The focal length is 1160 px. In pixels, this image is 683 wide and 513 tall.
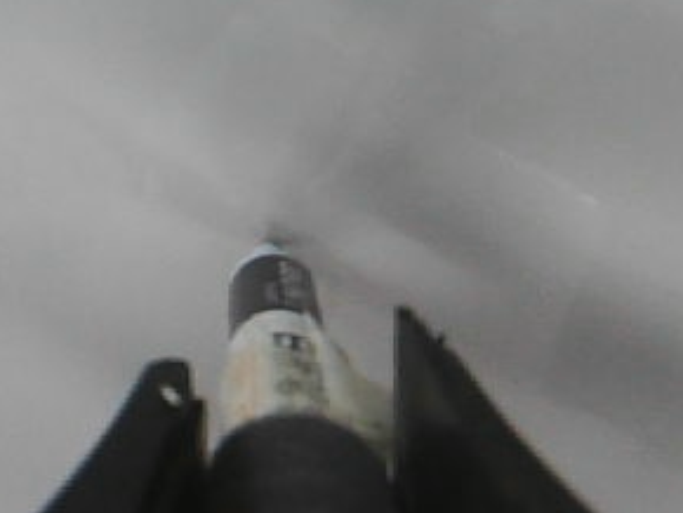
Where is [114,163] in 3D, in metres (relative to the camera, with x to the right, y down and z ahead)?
(-0.047, -0.019, 0.240)

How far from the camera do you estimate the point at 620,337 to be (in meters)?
0.211

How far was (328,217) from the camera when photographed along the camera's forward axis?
224 mm

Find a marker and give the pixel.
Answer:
[274,340]

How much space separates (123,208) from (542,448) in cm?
9.8

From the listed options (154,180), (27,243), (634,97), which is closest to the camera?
(634,97)

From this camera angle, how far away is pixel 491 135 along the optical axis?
19.7cm

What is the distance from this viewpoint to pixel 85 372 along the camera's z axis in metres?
0.287

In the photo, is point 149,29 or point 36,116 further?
point 36,116

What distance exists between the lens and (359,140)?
210 mm

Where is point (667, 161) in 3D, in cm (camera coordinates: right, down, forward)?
(5.2, -1.5, 18.7)

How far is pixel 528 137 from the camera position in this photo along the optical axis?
19.5 centimetres

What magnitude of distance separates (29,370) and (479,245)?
13.8cm

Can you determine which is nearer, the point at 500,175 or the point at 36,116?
the point at 500,175

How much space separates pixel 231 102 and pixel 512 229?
2.24 inches

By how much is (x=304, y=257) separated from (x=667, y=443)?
75 mm

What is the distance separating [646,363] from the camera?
0.695ft

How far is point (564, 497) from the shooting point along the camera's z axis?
0.282ft
